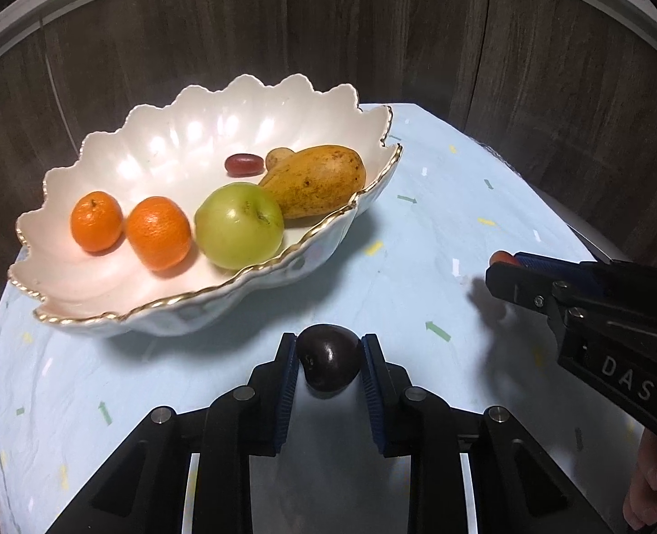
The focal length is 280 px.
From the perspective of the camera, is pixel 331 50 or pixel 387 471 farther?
pixel 331 50

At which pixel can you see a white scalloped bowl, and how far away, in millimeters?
(106, 326), 79 millimeters

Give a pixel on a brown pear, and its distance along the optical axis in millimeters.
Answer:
[317, 180], 141 millimeters

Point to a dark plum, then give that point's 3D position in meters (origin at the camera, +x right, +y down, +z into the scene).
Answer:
(329,362), at (0.000, 0.036, 0.100)

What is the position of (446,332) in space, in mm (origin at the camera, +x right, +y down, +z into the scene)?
(62, 34, 136)

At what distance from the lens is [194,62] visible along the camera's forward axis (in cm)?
32.9

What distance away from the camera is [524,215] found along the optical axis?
196 mm

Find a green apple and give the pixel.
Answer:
(239, 226)

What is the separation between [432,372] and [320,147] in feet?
0.438

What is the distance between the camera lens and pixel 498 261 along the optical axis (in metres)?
0.118

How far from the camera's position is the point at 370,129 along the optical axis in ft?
0.555

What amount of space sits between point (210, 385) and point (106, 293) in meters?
0.093

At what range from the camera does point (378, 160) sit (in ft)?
0.466

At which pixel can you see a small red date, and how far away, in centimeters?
(244,165), 20.6 centimeters

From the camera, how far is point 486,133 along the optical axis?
0.322 m

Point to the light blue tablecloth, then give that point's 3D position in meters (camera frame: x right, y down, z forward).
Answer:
(423, 258), at (0.060, -0.006, 0.168)

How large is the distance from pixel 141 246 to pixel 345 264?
0.119 m

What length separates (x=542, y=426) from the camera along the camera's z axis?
9.6cm

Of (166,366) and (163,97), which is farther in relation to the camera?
(163,97)

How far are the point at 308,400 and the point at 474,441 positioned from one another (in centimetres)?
7.6

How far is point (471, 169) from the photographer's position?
23.6 centimetres

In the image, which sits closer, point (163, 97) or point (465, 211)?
point (465, 211)

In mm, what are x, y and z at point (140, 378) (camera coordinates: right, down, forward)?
(-101, 59, 116)
